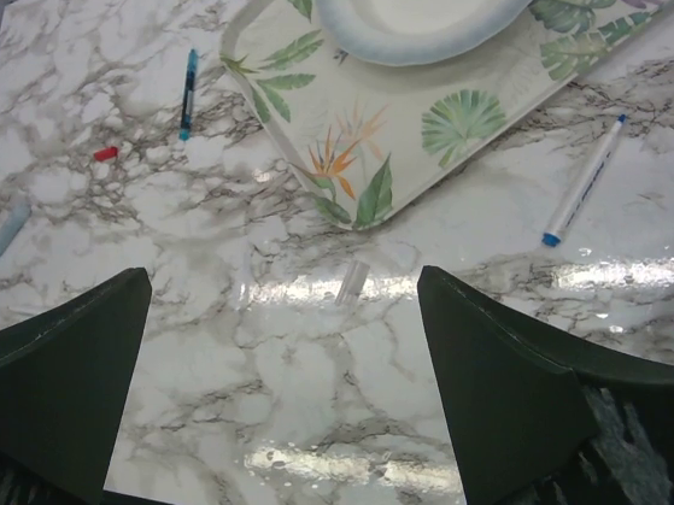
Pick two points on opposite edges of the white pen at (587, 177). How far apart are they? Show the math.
True span ≈ 11.2 cm
Edge pixels: (547, 244), (624, 117)
Span in pixels = √((624 - 547)² + (244 - 117)²) = 149 px
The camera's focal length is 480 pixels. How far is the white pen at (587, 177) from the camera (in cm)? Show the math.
Distance from the camera = focal length × true span / span in pixels = 480 × 11.2 / 149 = 36.1 cm
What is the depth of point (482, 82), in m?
0.40
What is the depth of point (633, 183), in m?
0.34
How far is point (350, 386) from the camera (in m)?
0.40
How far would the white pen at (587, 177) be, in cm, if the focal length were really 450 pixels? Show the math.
Distance from the camera = focal length × true span / span in pixels = 450 × 11.2 / 149 = 33.8 cm
